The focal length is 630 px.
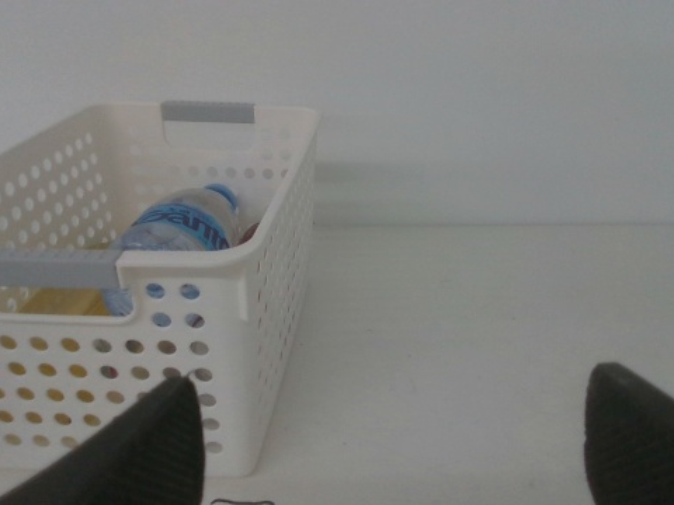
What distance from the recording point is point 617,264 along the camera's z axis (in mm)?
547

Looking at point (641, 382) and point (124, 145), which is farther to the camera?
point (124, 145)

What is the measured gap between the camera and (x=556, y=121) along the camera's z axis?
0.592m

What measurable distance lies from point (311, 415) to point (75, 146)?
0.893 ft

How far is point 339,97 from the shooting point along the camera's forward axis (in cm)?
58.8

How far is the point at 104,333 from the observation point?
28.6 cm

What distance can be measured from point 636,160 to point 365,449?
0.422 m

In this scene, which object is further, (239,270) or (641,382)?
(239,270)

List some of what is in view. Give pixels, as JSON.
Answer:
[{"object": "bin", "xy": [263, 267]}, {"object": "water bottle", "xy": [179, 223]}]

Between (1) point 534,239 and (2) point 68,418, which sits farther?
(1) point 534,239

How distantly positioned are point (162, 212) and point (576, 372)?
28.7 cm

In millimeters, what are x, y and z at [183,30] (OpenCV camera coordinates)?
(-132, -193, 564)

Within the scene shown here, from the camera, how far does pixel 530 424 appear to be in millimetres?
375

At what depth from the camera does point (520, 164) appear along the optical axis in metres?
0.612

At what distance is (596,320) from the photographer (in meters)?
0.471

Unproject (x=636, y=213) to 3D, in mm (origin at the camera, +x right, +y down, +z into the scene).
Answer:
(307, -40, 634)

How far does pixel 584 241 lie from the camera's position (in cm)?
58.9

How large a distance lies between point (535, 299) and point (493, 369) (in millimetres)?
105
